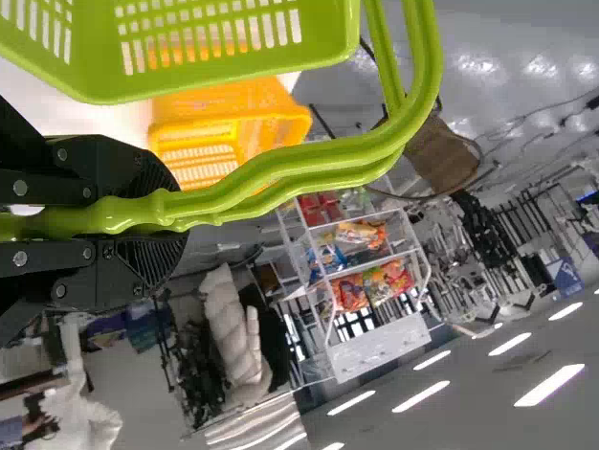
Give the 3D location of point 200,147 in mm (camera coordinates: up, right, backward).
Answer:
(187, -240, -911)

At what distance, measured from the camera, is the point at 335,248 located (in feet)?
7.287

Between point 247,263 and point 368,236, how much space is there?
2458mm

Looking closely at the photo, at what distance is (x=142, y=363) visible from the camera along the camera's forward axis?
445.4 cm

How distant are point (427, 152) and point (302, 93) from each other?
760mm

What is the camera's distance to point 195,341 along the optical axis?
3401 mm

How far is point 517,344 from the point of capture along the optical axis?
725.2 cm

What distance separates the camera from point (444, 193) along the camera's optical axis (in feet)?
6.896

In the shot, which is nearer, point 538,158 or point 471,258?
point 471,258

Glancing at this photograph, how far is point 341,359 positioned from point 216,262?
2.351 m

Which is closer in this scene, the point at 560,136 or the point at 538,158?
the point at 560,136

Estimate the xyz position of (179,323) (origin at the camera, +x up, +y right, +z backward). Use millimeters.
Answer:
(-915, -1119, -3502)

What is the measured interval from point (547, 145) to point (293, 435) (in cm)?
464.2

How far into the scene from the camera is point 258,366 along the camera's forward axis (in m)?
3.602

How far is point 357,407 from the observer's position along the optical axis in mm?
7454

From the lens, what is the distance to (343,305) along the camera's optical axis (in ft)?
7.137

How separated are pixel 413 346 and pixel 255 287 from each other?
209.8 cm

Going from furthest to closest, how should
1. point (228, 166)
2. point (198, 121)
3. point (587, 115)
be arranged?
1. point (587, 115)
2. point (228, 166)
3. point (198, 121)

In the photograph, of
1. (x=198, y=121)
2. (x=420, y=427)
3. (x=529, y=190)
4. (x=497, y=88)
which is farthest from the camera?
(x=529, y=190)

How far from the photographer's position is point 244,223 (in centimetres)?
347.7

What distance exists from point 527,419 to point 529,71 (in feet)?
11.354

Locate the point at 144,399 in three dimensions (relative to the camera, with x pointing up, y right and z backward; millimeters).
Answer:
(-1978, -1748, -4236)

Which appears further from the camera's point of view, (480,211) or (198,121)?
(480,211)
